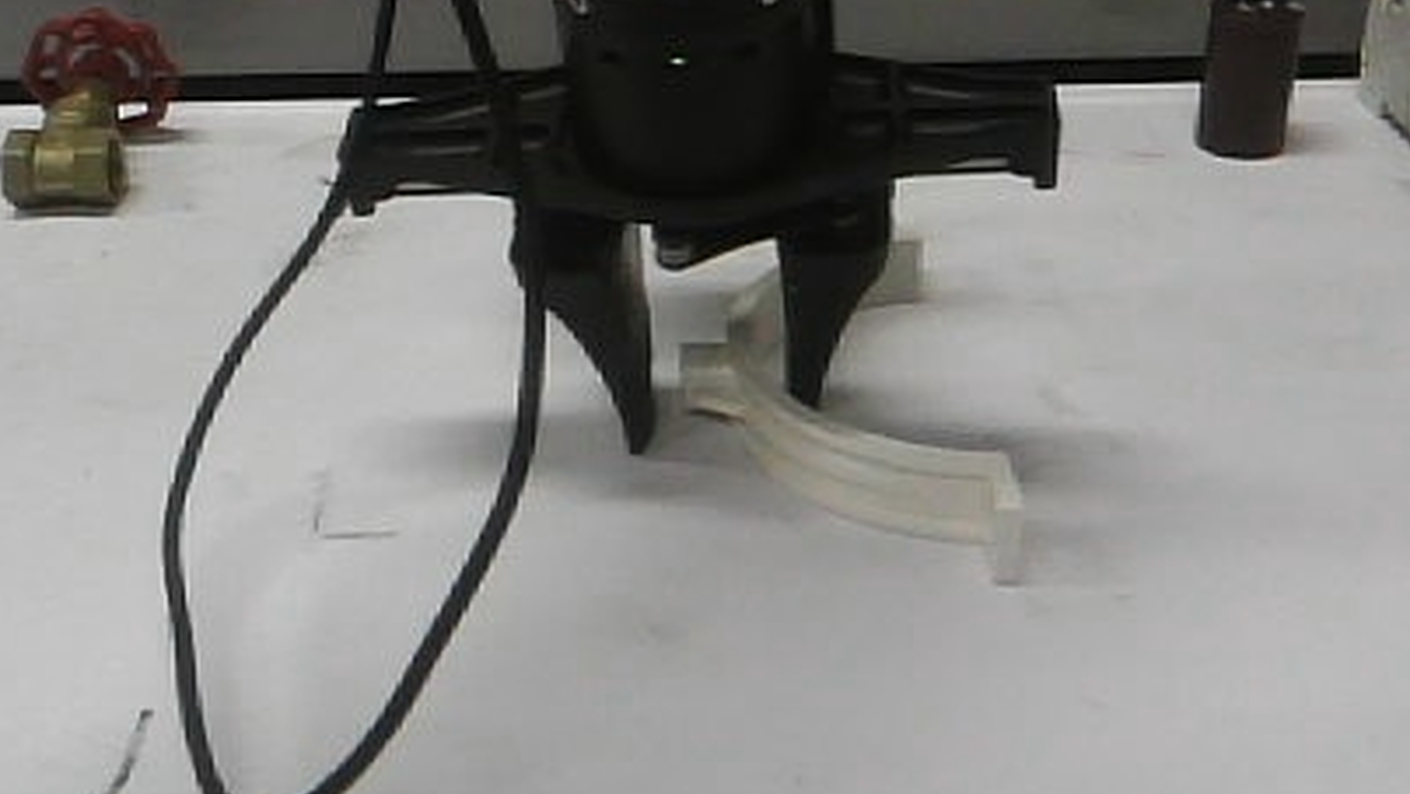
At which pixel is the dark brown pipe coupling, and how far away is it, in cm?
(1254, 40), 57.4 cm
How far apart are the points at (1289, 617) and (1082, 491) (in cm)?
5.9
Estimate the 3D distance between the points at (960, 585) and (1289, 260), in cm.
20.4
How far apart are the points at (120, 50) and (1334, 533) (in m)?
0.421
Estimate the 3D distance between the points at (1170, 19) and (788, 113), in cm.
33.5
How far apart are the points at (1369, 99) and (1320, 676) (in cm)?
32.6
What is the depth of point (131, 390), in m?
0.465
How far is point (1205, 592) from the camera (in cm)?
38.0
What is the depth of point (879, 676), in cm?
35.6
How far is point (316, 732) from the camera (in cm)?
34.2
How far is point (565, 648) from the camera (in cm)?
36.5
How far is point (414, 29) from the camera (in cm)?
65.7
